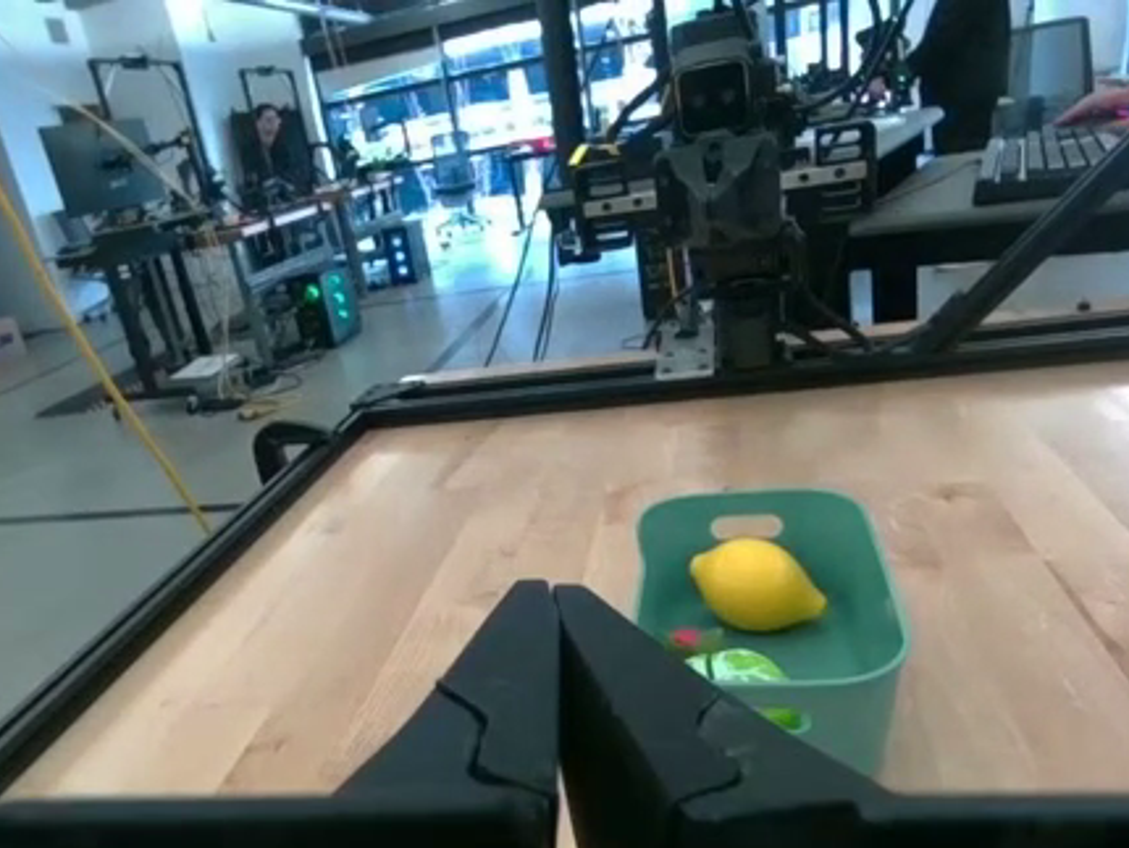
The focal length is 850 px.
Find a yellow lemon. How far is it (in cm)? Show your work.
Position in the image: (757, 592)
Endpoints: (733, 538), (779, 629)
Size in pixels = √((779 - 733)² + (629 - 538)²) = 102 px
Real size ≈ 4.7 cm
Distance from the camera = focal length × real size / size in pixels = 850 × 4.7 / 102 = 39.2 cm
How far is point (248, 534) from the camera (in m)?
0.621
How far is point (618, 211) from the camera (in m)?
0.563
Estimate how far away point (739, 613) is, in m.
0.393
